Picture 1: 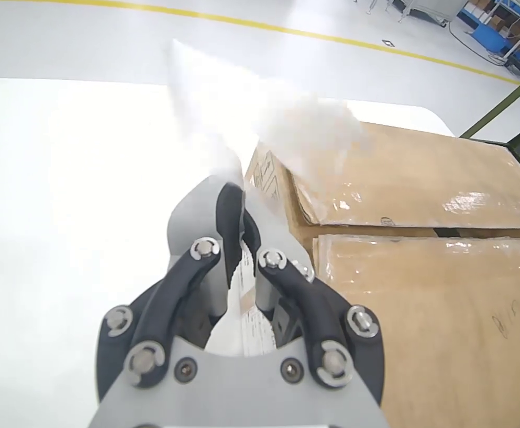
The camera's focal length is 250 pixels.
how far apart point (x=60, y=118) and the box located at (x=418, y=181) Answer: ~44.2 cm
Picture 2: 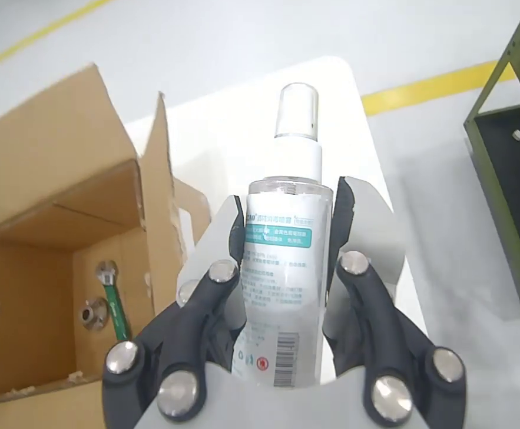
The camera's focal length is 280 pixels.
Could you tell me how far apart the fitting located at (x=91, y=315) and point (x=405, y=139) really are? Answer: ~112.2 cm
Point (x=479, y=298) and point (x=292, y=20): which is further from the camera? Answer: point (x=292, y=20)
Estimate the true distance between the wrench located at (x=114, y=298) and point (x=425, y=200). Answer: ~97.5 cm
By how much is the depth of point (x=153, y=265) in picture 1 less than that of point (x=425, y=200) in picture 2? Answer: 68.3 cm
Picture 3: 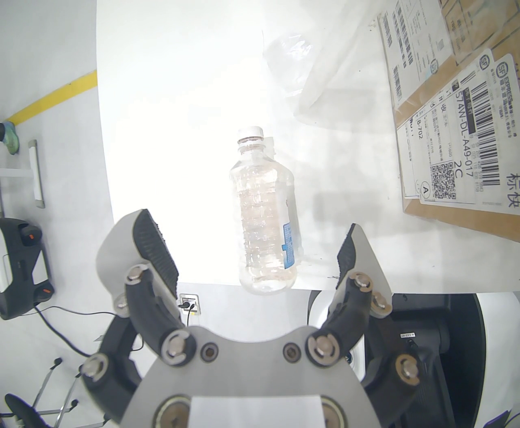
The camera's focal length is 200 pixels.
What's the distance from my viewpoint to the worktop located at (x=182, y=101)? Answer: ~26.7 cm
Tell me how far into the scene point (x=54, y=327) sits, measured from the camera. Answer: ~139.0 cm
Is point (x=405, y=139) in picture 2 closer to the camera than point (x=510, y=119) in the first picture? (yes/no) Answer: yes
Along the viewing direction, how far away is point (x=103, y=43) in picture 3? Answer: ~28.9 cm
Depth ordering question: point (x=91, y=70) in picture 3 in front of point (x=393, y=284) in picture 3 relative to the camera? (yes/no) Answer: no
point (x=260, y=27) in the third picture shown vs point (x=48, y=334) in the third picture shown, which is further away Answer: point (x=48, y=334) in the third picture shown
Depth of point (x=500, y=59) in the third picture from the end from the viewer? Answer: ~362.4 cm
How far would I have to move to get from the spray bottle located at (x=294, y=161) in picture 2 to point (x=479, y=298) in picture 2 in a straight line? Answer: ~103.2 cm
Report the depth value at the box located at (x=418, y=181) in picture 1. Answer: ~20.8 cm
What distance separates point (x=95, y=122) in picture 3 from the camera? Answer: ~116.1 cm
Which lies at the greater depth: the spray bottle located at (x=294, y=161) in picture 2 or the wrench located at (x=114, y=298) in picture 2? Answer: the wrench
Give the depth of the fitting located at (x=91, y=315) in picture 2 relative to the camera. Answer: ~50.0 cm
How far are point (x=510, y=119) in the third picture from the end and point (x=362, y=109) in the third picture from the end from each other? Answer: ~321.7 cm
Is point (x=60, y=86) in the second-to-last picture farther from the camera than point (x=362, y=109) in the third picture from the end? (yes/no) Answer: no
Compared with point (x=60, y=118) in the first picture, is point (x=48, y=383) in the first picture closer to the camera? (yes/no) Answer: yes
